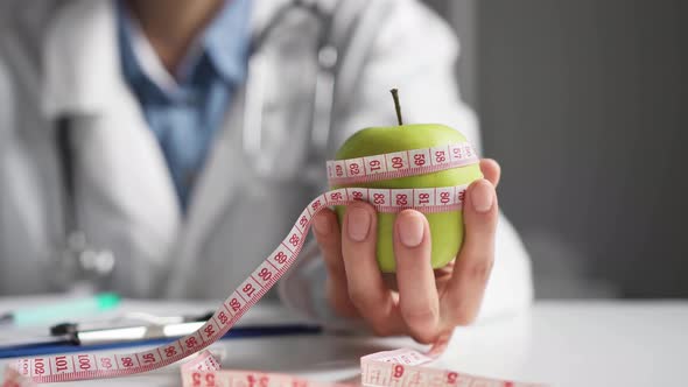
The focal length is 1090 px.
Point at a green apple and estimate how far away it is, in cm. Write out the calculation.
Location: (449, 177)
Opposite edges: (391, 127), (442, 266)
Apparent span = √((442 - 391)² + (266 - 127)²) = 148 px
True span ≈ 6.8 cm
Depth = focal length × true span / apparent span = 1090 × 6.8 / 148 = 50.1 cm
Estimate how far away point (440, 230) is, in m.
0.50
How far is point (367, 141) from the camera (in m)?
0.50
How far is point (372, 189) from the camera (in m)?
0.50
